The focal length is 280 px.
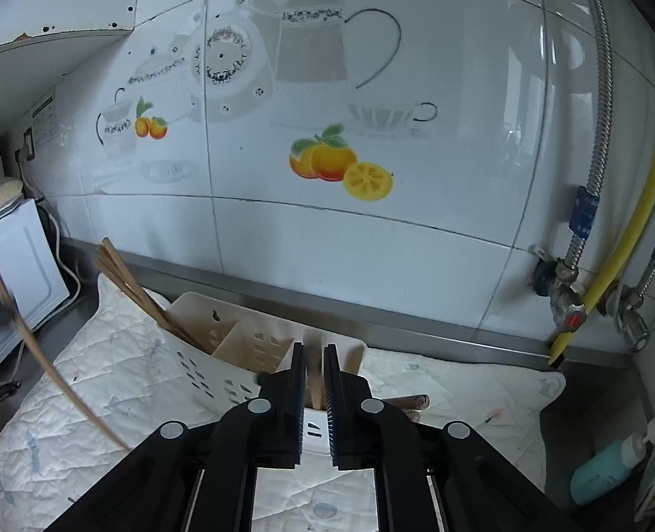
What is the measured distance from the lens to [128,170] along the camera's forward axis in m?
0.312

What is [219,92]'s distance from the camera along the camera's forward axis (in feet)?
0.769

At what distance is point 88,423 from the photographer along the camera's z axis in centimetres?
23.1

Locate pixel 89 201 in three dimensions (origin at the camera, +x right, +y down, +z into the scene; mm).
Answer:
(-433, -127, 370)

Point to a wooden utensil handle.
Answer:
[314,382]

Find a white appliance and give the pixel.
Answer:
[15,272]

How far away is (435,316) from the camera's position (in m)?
0.303

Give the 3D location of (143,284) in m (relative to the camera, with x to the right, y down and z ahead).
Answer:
(-0.298, 0.027, 0.389)

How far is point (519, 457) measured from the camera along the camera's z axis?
23.6 centimetres

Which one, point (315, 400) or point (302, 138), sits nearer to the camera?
point (315, 400)

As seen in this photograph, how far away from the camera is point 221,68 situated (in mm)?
219

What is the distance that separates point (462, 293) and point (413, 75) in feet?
0.722

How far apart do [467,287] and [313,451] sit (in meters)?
0.245

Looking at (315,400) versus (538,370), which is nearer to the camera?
(315,400)

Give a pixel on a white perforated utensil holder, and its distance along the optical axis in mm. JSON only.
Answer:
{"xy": [221, 364], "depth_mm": 209}

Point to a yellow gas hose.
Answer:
(624,245)

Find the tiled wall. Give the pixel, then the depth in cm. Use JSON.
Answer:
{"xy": [359, 245], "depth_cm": 28.6}

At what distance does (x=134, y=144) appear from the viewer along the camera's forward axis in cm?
28.8

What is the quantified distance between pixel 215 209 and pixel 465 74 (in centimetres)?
29.7

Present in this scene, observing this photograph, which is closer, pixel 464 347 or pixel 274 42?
pixel 274 42

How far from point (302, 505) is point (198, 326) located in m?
0.222

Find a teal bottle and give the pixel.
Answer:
(602, 469)

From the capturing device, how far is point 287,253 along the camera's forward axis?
31.5 centimetres
